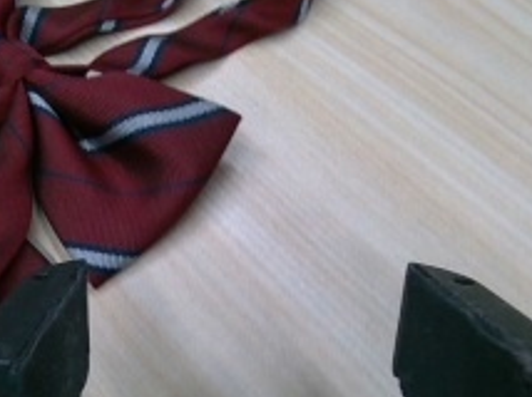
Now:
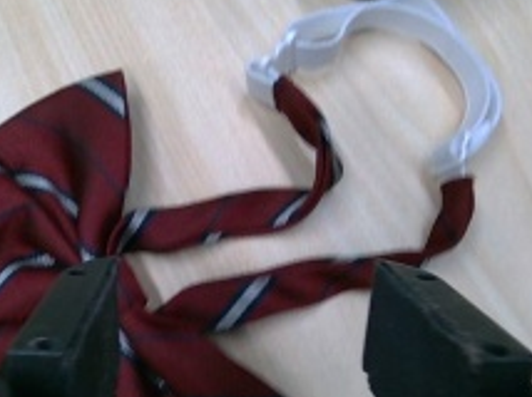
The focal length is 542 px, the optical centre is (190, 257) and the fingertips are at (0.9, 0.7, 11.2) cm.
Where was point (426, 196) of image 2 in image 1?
out of view
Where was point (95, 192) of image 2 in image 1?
out of view
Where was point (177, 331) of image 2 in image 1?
[90, 72]
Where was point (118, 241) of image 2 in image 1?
[18, 29]
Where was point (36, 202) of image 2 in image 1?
out of view
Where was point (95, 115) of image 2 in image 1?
out of view
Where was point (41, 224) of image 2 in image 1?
out of view
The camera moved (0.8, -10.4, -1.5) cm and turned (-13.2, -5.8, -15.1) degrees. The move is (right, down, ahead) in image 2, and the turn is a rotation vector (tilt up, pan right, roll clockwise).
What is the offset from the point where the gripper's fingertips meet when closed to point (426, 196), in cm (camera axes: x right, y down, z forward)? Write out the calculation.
Same point in image 1: out of view, so can't triangulate
Depth ≈ 16.7 cm
Right of the camera = (x − centre x) × depth / focal length = (426 − 190) × 16.7 / 542 = 7.3 cm
Down from the camera = (y − centre y) × depth / focal length = (196 − 257) × 16.7 / 542 = -1.9 cm
Offset = (right, down, depth) − fingertips = (7.3, -1.9, 16.7) − (0.9, 0.7, 11.2) = (6.4, -2.6, 5.5) cm
Between the fingers? no
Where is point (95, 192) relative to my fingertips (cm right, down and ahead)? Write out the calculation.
Same point in image 1: out of view, so can't triangulate
Depth ≈ 15.0 cm
Right of the camera = (x − centre x) × depth / focal length = (95 − 190) × 15.0 / 542 = -2.6 cm
Down from the camera = (y − centre y) × depth / focal length = (192 − 257) × 15.0 / 542 = -1.8 cm
Offset = (right, down, depth) − fingertips = (-2.6, -1.8, 15.0) − (0.9, 0.7, 11.2) = (-3.5, -2.5, 3.8) cm
Between the fingers? no
